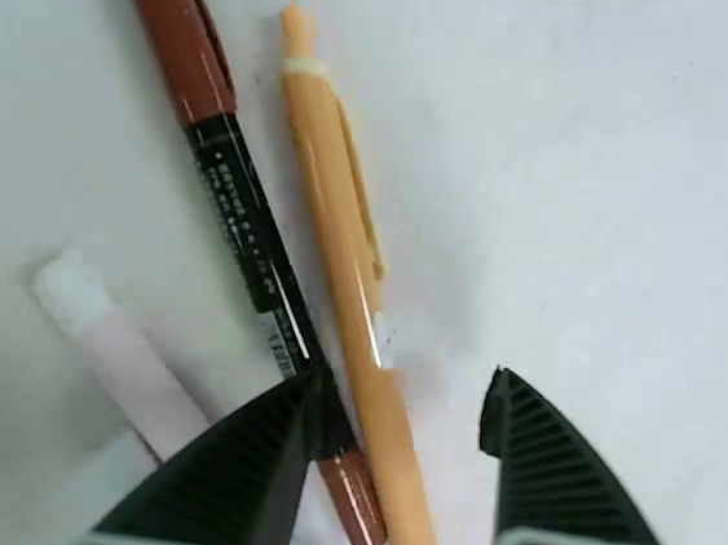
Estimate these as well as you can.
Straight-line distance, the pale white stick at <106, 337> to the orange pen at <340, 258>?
Estimated: 0.058 m.

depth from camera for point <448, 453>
Roughly 0.151 m.

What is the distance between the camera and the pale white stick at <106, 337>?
The depth is 0.137 m.

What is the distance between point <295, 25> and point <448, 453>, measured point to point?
They're about 0.111 m apart.

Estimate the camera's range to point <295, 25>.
I'd say 0.134 m.

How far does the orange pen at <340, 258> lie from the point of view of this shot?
The orange pen at <340, 258> sits about 0.135 m away.

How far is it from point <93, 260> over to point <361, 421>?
Looks like 0.074 m.

